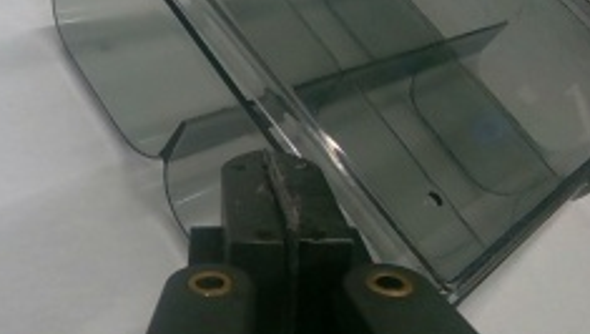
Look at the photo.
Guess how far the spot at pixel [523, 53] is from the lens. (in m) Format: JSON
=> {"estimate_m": 0.227}
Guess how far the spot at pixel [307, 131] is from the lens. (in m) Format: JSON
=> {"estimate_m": 0.106}
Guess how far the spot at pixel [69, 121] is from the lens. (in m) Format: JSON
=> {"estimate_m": 0.137}
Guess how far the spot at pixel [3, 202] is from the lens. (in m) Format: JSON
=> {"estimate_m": 0.116}
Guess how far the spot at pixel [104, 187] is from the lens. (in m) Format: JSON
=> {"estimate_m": 0.132}
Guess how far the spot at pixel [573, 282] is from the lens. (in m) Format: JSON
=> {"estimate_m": 0.216}
